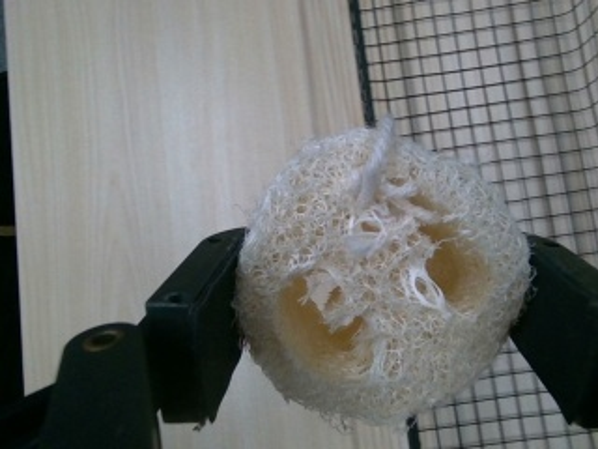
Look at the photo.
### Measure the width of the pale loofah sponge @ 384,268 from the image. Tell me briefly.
Around 0.049 m across.

